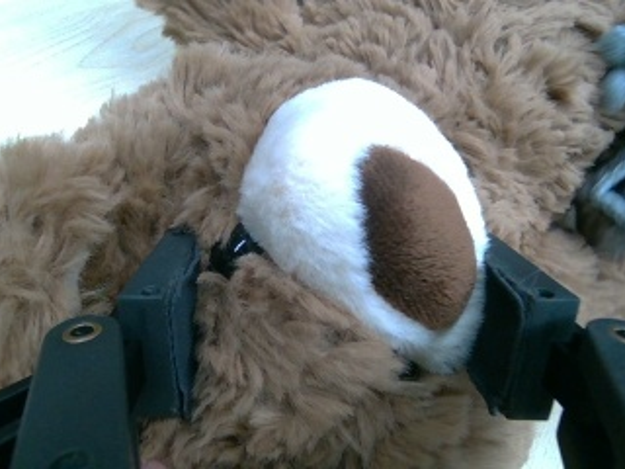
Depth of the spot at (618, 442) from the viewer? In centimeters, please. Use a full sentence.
Measured from the camera, the spot at (618, 442) is 5.7 centimeters away.
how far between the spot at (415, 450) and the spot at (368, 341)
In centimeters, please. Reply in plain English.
Straight-line distance, the spot at (415, 450) to the spot at (368, 341): 2.6 centimeters.
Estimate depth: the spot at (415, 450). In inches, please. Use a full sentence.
From the viewpoint of this photo, the spot at (415, 450) is 3.5 inches away.
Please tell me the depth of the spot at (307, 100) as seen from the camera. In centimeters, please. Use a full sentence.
Measured from the camera, the spot at (307, 100) is 9.4 centimeters away.
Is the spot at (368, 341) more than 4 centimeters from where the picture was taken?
Yes
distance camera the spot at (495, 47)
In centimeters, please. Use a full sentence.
From where the picture was taken, the spot at (495, 47) is about 15.9 centimeters away.
